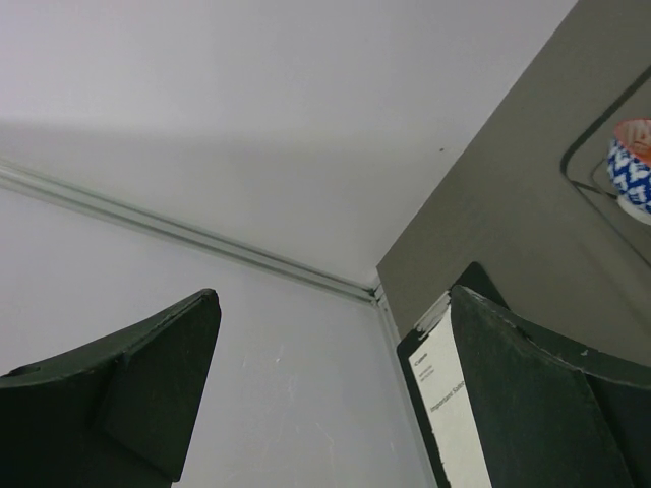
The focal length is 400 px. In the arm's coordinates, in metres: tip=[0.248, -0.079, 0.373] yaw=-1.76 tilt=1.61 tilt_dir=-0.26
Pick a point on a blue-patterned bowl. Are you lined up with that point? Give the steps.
Blue-patterned bowl: pixel (629, 155)
Spot straight below the gripper: right of the image
Offset right in the image ≈ 0.074 m (measured in the arm's xy plane; from this camera angle, the point appears left of the landing spot)
Offset up in the image ≈ 0.172 m
Image right, in the arm's axes = (cos(yaw), sin(yaw)) = (cos(-1.76), sin(-1.76)) = (-0.188, -0.982)
Image up, in the arm's axes = (-sin(yaw), cos(yaw)) = (0.982, -0.188)
Move = offset right × image right + offset up × image up = 0.074 × (-0.188, -0.982) + 0.172 × (0.982, -0.188) = (0.155, -0.105) m
Goal = tip + move = (0.248, -0.079) + (0.155, -0.105) = (0.403, -0.184) m
Length of the move = √(0.155² + (-0.105)²) = 0.187 m
Lined up (within 0.02 m)? 0.187 ≥ 0.02, so no
